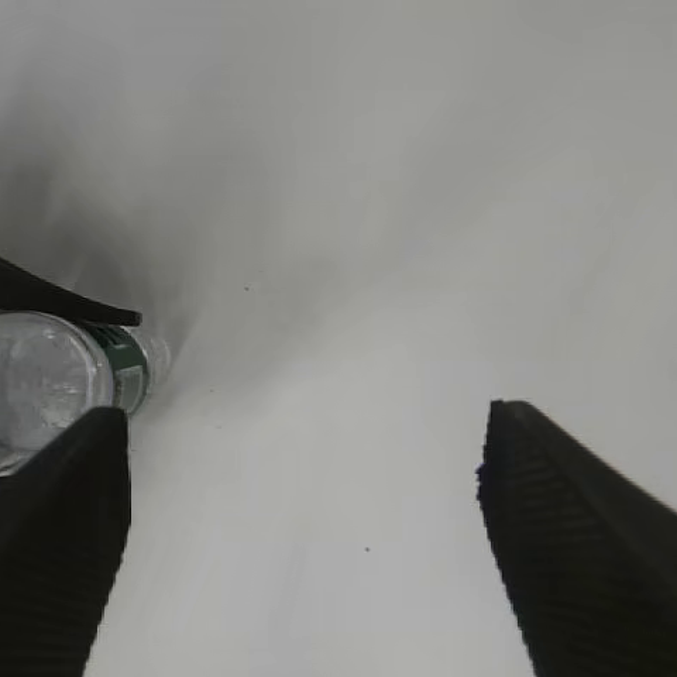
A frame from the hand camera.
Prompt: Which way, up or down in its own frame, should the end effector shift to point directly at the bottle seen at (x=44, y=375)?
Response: Down.

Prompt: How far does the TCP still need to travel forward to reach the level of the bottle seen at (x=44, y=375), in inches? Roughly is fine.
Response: ~5 inches.

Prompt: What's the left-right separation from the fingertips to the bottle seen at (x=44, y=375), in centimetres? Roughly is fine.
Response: Left by 9 centimetres.

